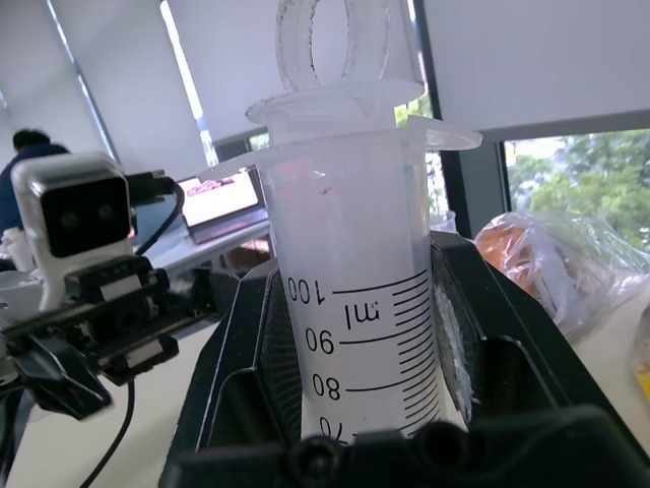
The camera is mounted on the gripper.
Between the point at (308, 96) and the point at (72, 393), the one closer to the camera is the point at (308, 96).
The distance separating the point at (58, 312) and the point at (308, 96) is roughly 6.2 in.
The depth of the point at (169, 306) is 8.2 in.
